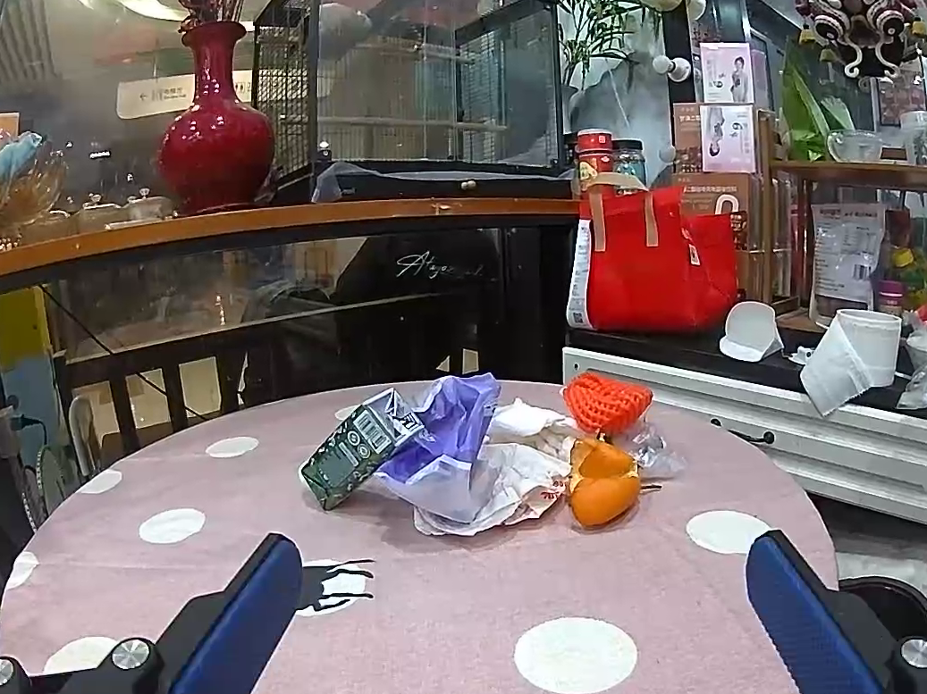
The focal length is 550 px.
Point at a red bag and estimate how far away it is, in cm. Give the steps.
Position in the image: (660, 263)
Endpoints: (652, 332), (658, 187)
Span in the image = √((658 − 652)² + (332 − 187)²) = 145 px
True span ≈ 25.6 cm
Distance from the camera = focal length × true span / span in the image = 550 × 25.6 / 145 = 97.1 cm
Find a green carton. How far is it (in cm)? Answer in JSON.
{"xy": [356, 449], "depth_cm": 43.2}
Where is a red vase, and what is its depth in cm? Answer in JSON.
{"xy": [213, 129], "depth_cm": 78.1}
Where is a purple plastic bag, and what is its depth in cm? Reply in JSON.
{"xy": [445, 433], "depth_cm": 43.5}
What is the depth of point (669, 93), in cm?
116.6
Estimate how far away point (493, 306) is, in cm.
168.3
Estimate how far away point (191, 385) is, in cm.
114.0
